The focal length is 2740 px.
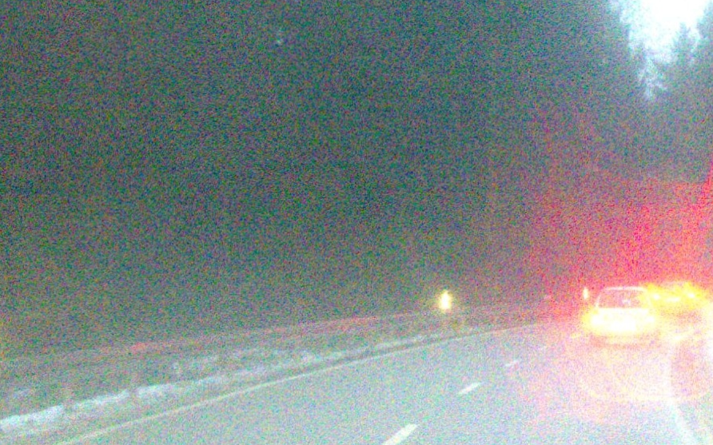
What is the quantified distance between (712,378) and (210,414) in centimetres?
813

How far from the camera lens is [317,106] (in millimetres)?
69878

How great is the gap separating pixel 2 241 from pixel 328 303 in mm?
33025

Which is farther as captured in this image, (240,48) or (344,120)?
(344,120)

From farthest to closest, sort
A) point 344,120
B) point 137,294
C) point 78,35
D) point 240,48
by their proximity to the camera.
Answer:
point 344,120 → point 240,48 → point 137,294 → point 78,35

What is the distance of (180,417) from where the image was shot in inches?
1254

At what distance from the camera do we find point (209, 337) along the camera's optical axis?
5741cm

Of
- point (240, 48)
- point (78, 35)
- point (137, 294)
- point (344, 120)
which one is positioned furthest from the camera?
point (344, 120)

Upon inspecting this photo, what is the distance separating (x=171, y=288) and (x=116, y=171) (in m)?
6.46

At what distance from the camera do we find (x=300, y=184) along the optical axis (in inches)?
3128

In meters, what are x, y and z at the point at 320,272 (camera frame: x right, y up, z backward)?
(-1.04, -1.42, -78.81)

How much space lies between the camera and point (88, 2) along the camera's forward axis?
1851 inches

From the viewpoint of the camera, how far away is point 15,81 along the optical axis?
44.5 metres

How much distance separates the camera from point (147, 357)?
171 ft

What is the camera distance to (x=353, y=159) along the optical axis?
78.9 m

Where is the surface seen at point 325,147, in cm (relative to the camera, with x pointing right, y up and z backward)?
(-88, 217, -7982)

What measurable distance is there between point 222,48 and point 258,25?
963 millimetres

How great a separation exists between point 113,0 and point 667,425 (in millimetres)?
23119

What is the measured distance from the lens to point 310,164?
262 feet

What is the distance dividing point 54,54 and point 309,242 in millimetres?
32655

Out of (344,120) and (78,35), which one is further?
(344,120)

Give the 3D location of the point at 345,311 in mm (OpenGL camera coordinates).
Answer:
(-318, -2533, -78866)
